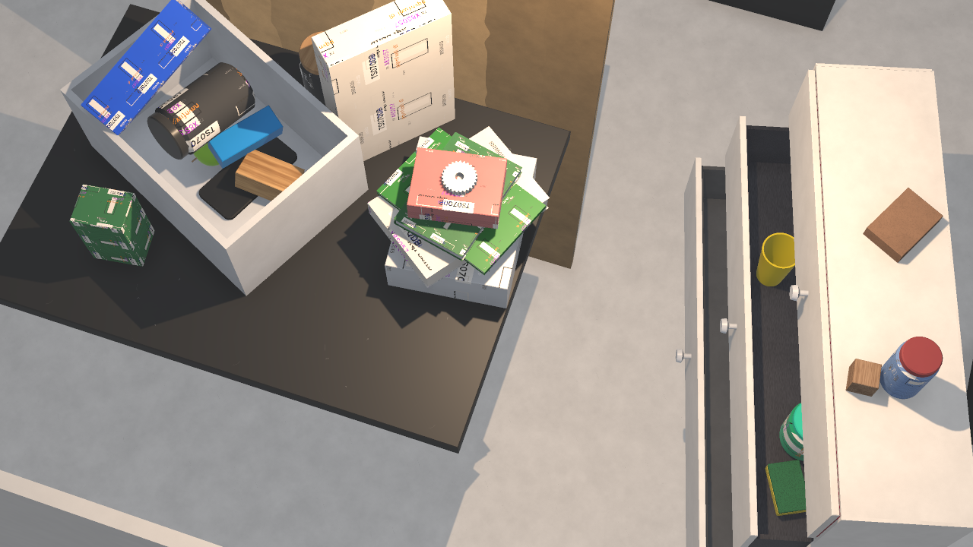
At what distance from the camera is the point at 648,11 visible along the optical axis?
3.242m

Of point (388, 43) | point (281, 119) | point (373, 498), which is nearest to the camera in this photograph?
point (388, 43)

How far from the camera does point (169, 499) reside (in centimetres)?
271.9

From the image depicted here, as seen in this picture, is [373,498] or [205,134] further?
[373,498]

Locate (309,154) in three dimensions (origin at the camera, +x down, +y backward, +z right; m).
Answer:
(-0.193, -2.040, -0.288)

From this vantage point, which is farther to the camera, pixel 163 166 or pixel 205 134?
pixel 163 166

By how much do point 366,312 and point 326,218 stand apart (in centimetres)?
16.6

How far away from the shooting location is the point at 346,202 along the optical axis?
6.520ft

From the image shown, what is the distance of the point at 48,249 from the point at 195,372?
2.965 ft

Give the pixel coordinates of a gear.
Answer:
(462, 184)

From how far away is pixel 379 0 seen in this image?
2.209 m

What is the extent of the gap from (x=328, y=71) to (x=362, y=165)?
0.200 m

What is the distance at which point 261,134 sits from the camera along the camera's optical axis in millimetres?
1955

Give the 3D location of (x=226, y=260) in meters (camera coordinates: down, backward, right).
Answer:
(-0.019, -1.854, -0.384)

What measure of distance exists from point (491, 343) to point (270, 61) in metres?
0.547

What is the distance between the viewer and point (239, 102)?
1.912 meters

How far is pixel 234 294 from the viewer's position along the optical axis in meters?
1.943

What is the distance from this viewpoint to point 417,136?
2.058 m
